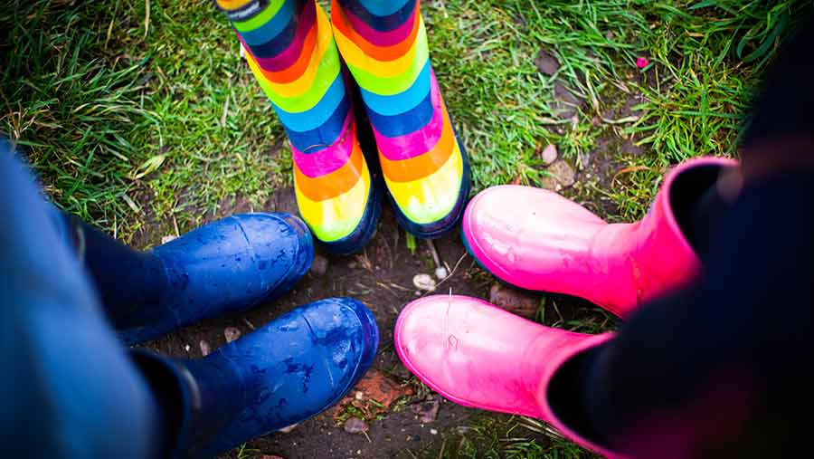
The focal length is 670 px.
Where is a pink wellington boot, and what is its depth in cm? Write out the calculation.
Position in the image: (591, 242)
Endpoints: (468, 247), (683, 236)
Span in pixels = √((683 − 468)² + (247 − 236)²) = 215 px
Real span ≈ 21.1 cm
Depth = focal length × real span / span in pixels = 670 × 21.1 / 215 = 65.8 cm
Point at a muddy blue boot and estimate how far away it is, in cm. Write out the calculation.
Position in the image: (194, 271)
Endpoints: (98, 289), (313, 251)
Span in pixels = √((313 − 98)² + (289 − 251)²) = 218 px
Real span ≈ 21.9 cm
Depth = focal length × real span / span in pixels = 670 × 21.9 / 218 = 67.3 cm
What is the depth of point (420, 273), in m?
0.765
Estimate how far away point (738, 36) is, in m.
0.790
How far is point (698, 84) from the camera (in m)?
0.783
